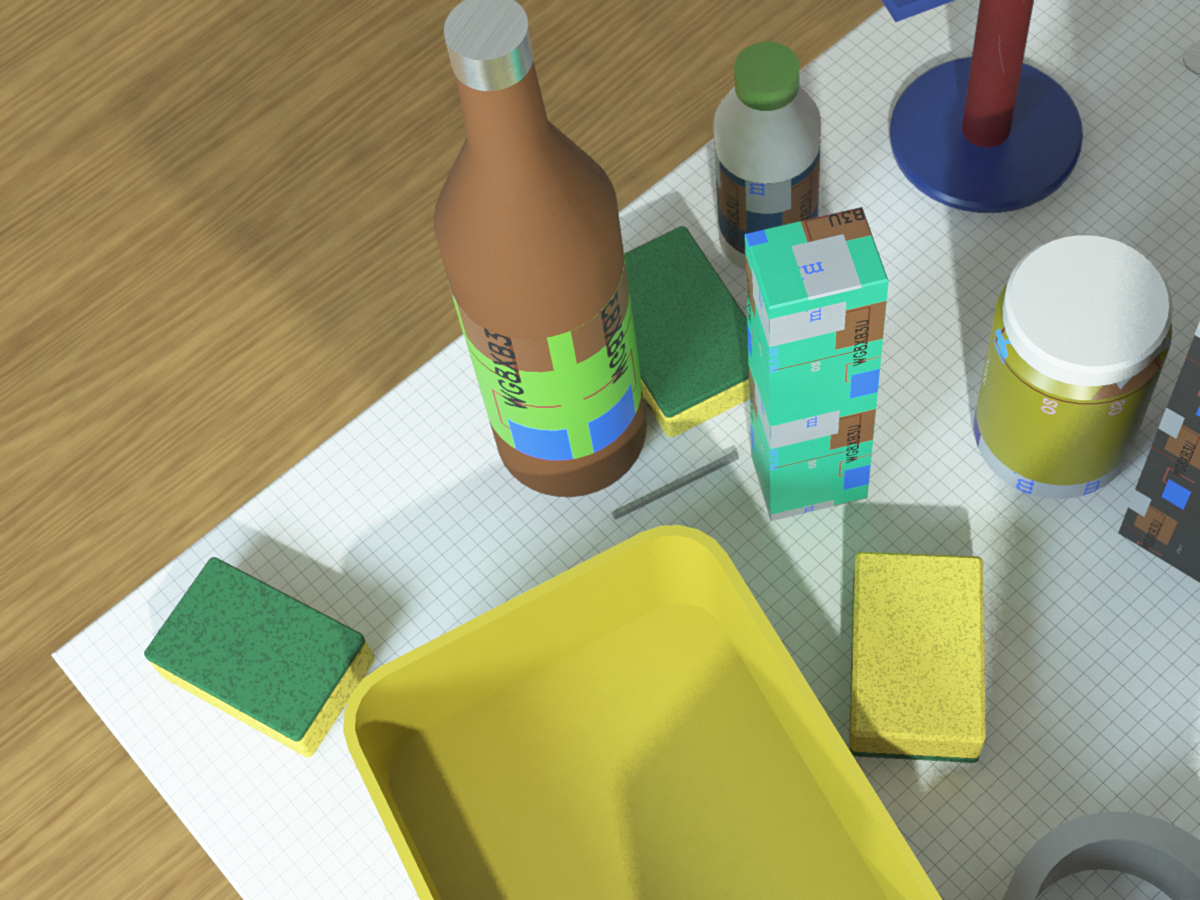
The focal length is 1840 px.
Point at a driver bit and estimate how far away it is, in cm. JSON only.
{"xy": [675, 485], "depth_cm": 89.1}
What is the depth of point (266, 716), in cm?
82.6
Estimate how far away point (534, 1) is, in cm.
201.0
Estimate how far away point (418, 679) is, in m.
0.80
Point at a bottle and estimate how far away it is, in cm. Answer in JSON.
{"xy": [537, 270], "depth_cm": 72.7}
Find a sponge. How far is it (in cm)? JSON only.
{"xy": [917, 657], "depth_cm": 81.2}
